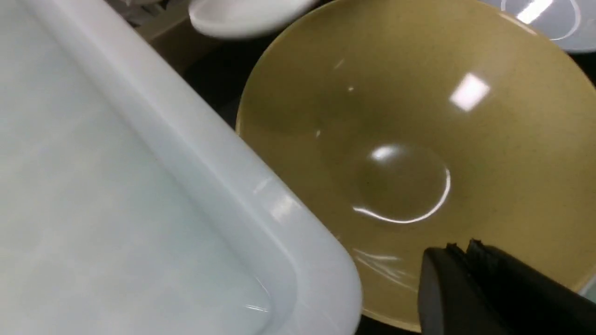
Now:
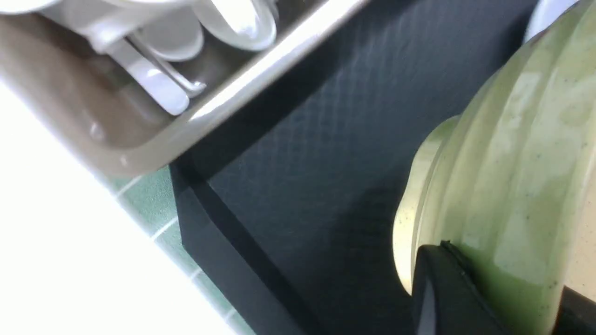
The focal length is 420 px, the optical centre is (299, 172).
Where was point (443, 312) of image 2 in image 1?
on the gripper
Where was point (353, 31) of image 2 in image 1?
out of view
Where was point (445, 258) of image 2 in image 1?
on the gripper
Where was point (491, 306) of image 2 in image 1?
on the gripper
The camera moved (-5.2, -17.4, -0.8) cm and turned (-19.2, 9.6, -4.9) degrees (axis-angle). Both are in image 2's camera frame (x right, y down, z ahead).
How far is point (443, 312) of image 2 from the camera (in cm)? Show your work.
Same point in image 1: it moves with the camera, so can't triangulate
Estimated depth ≈ 8.8 cm
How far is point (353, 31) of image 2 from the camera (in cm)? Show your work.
Same point in image 1: out of view, so can't triangulate
Estimated depth ≈ 33.0 cm
